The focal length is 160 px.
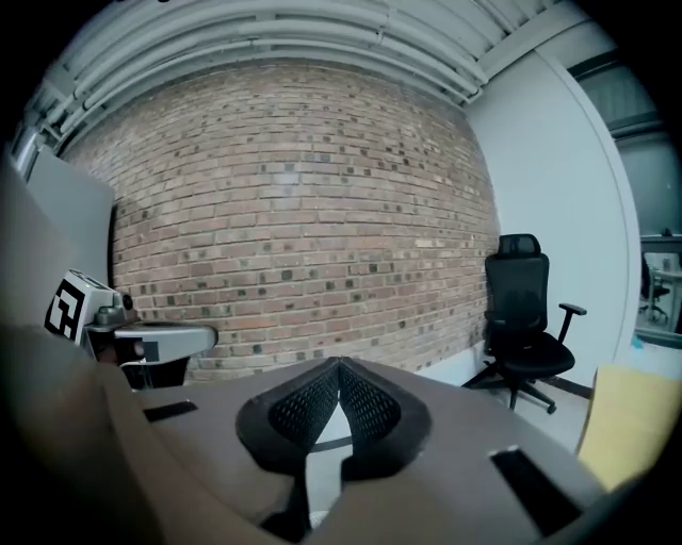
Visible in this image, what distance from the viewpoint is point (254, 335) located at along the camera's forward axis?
0.599 meters

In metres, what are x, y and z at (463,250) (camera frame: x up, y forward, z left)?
(0.183, 0.885, -0.783)

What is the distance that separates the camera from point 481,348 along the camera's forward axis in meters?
0.961

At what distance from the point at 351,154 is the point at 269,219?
1.660ft

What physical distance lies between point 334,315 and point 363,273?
229mm

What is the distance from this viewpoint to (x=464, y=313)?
91.3 cm

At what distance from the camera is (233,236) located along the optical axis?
1.850 ft

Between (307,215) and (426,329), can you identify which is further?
(426,329)

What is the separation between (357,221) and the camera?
694mm

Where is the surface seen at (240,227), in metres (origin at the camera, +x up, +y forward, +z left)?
(0.208, 0.569, 0.405)

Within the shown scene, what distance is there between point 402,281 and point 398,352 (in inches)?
14.85

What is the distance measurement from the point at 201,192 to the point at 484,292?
5.887ft

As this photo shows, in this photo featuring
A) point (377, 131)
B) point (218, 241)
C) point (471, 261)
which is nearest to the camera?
point (218, 241)

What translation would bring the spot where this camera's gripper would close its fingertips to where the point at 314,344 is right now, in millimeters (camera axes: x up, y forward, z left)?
(-231, 560, 108)

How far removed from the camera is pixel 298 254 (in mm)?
636

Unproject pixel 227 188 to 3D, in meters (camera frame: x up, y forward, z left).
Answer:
(0.380, 0.542, 0.478)

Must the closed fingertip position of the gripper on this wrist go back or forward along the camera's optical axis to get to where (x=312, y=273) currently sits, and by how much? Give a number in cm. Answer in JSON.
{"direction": "forward", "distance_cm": 54.7}

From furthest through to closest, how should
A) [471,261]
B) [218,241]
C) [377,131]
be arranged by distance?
[471,261] → [377,131] → [218,241]

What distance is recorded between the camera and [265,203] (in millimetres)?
589

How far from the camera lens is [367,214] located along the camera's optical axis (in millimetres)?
704

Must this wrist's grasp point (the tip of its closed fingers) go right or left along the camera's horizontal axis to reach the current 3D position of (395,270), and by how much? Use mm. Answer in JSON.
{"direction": "right", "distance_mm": 270}

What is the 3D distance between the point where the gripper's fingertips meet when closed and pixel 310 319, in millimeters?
578

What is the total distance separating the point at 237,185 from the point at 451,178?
1244mm

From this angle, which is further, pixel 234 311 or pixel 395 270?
pixel 395 270

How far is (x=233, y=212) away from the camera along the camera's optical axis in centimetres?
55.7

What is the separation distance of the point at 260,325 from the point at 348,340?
1.276 feet
